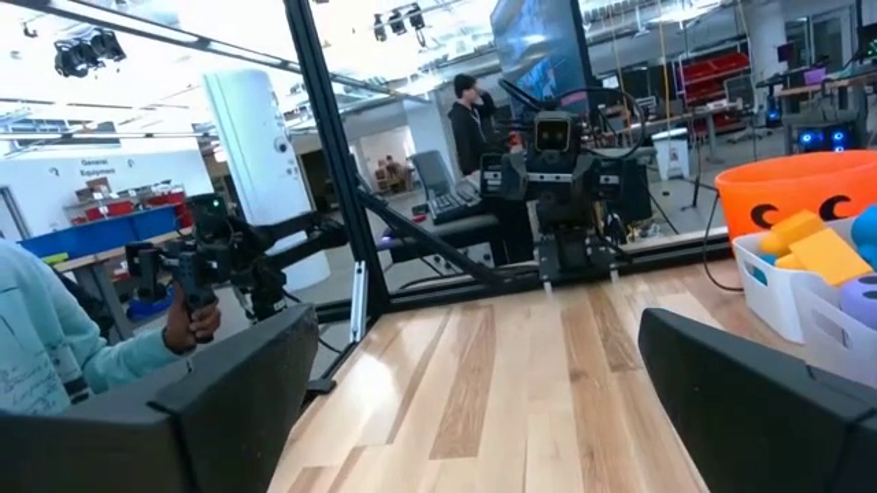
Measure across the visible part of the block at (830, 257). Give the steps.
Physical size: about 4.2 cm
Opposite edges: (815, 273), (846, 242)
Apparent size = sqrt((846 - 815)^2 + (273 - 242)^2) = 44 px
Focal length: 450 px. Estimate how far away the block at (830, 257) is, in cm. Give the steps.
Distance = focal length * physical size / apparent size = 450 * 4.2 / 44 = 43.0 cm
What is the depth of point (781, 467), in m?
0.069
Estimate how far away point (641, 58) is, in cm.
418.2
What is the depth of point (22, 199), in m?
3.907
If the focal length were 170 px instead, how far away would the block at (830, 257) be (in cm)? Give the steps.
Distance = focal length * physical size / apparent size = 170 * 4.2 / 44 = 16.2 cm
